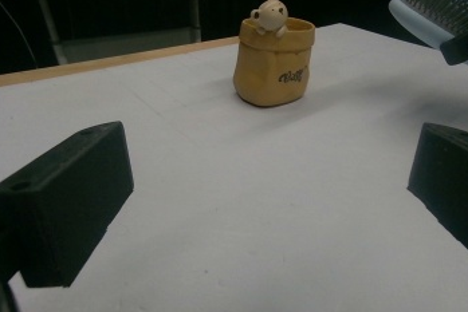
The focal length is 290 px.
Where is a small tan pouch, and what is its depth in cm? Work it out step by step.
Position in the image: (271, 78)
Edge pixels: (237, 57), (309, 66)
Size in the image = √((309 - 237)² + (66 - 57)²) = 73 px
Actual size ≈ 7.7 cm
Distance = focal length × actual size / size in the image = 290 × 7.7 / 73 = 30.6 cm
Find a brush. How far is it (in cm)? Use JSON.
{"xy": [436, 14], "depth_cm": 26.7}
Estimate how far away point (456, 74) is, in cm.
43.7
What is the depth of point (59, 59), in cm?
140.4
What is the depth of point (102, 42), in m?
1.539
